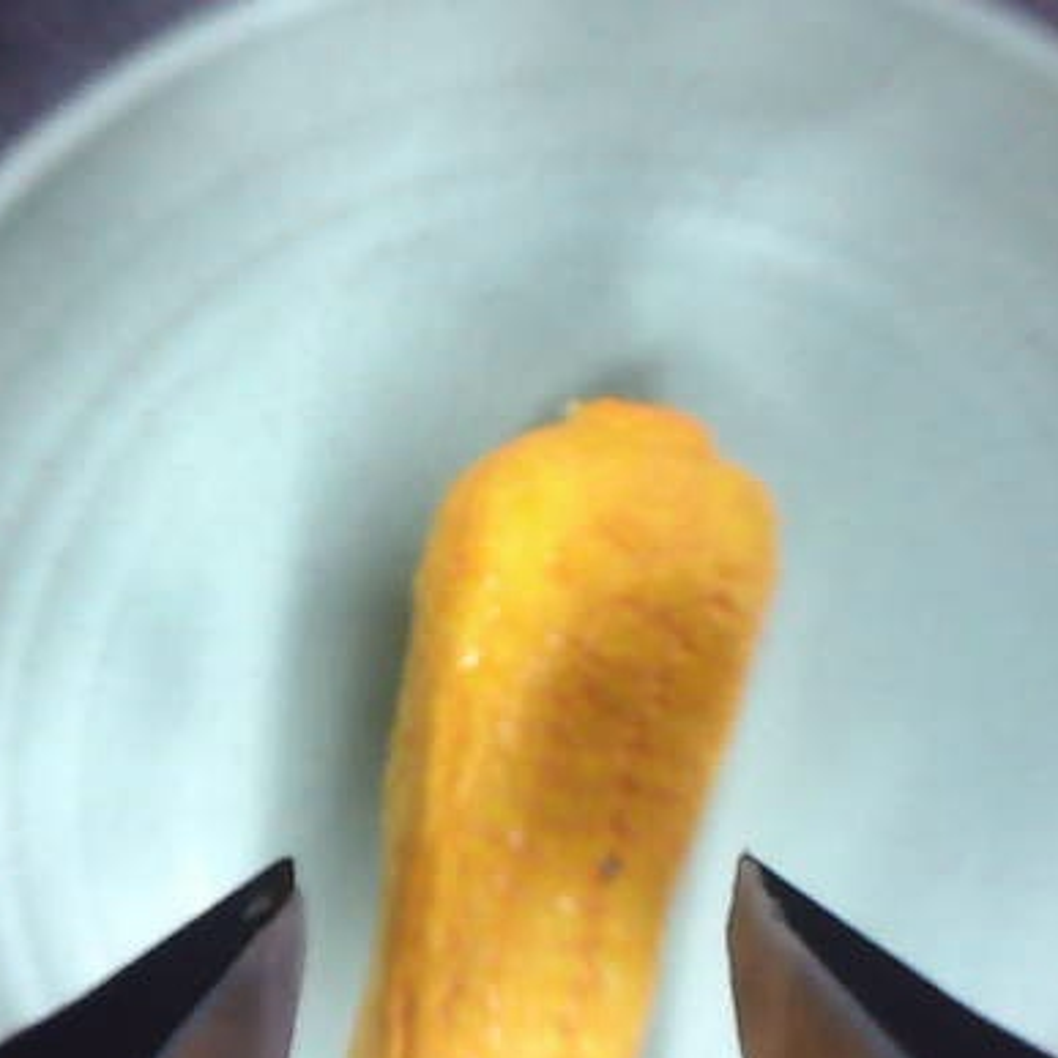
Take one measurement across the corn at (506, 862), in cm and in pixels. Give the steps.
Physical span ≈ 3.4 cm
Edges: (383, 831), (672, 904)
Span in pixels = √((672 - 383)² + (904 - 831)²) = 298 px
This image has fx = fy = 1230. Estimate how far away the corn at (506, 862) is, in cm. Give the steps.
Depth = focal length × physical span / span in pixels = 1230 × 3.4 / 298 = 14.0 cm
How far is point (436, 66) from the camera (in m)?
0.15
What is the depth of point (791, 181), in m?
0.16
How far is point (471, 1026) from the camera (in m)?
0.14
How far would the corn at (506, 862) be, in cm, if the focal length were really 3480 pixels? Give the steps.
Depth = focal length × physical span / span in pixels = 3480 × 3.4 / 298 = 39.7 cm
